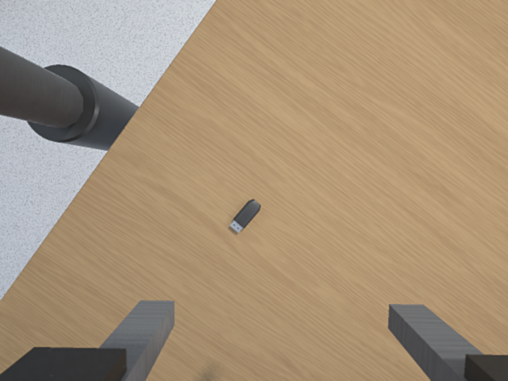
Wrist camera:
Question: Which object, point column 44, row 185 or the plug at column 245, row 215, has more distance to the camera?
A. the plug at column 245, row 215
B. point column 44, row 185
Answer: B.

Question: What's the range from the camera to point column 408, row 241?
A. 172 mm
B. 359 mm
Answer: B.

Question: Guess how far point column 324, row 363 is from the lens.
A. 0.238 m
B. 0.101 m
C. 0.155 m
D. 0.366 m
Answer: D.

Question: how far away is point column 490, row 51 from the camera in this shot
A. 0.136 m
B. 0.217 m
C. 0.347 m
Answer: C.

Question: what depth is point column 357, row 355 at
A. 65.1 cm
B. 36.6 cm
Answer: B.

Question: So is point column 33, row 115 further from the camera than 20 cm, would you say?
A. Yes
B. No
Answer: A.

